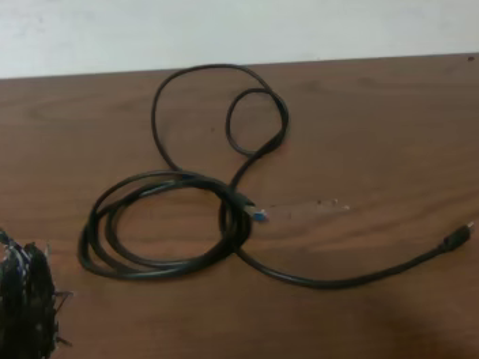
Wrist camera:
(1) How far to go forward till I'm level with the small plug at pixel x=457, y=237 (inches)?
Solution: 7.4 in
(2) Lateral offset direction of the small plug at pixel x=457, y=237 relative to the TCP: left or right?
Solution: right
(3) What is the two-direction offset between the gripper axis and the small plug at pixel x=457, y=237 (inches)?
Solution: 5.5 in right, then 5.4 in down
